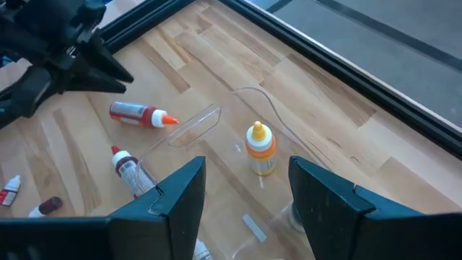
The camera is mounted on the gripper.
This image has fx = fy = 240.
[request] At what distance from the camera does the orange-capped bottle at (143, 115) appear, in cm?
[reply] Close to 37.3 cm.
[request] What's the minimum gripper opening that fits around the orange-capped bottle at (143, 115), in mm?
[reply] roughly 34 mm
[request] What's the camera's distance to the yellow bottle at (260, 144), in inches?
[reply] 9.7 in, roughly.
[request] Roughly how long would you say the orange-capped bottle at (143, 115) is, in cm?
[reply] About 12.0 cm, I think.
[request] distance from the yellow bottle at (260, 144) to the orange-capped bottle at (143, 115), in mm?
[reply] My estimate is 216 mm.
